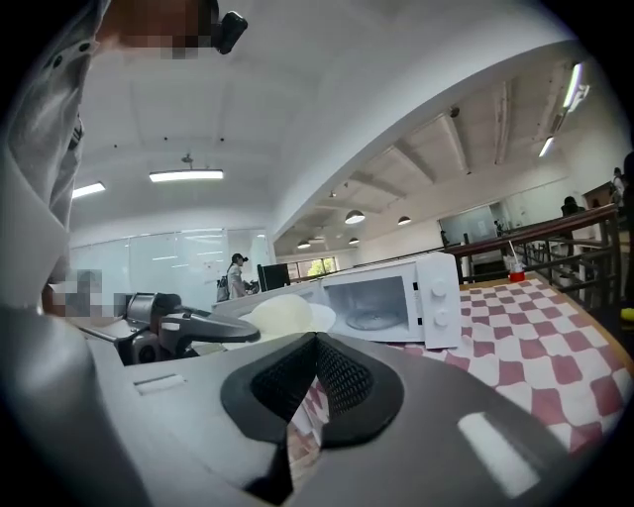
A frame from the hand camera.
Am I right that the microwave located at column 396, row 298 is closer to the camera than the plate located at column 281, row 315, or not? (Y/N)
Answer: N
From where this photo was taken, how far away is the spot at pixel column 335, row 203 (m)? Leave out the unit.
Answer: 4.78
Which has the larger distance to the camera, the spot at pixel column 317, row 117 or the spot at pixel column 366, row 127?
Answer: spot at pixel column 317, row 117
How much farther away does the spot at pixel column 413, row 220 sit than the spot at pixel column 410, row 175 (m)? Leave out the unit.
Answer: 0.74
how far apart the plate located at column 281, row 315 and the microwave located at column 396, row 298
In m, please. Leave out the unit.
Answer: 0.62
Quick one: depth of the spot at pixel column 414, row 231 (m)? Leave out the unit.
Answer: 4.74
How far is it from the spot at pixel column 317, row 117 over to the spot at pixel column 335, row 203 (m)? Leave out the unit.
Answer: 3.08
